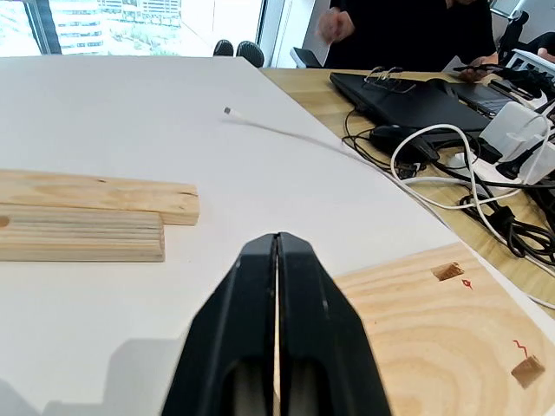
In this image, the depth of the slotted seat board at (x=433, y=329) is roughly 7.7 in.
In this image, the depth of pixel (x=167, y=231) is roughly 8.8 in.
In this image, the depth of pixel (x=378, y=74) is roughly 23.8 in.
In this image, the depth of pixel (x=294, y=180) is roughly 12.2 in.
In this image, the depth of pixel (x=434, y=361) is roughly 7.1 in.
In this image, the depth of pixel (x=179, y=256) is roughly 8.4 in.
Between pixel (x=71, y=231) and pixel (x=247, y=204), the nearer to the camera turns out to be pixel (x=71, y=231).
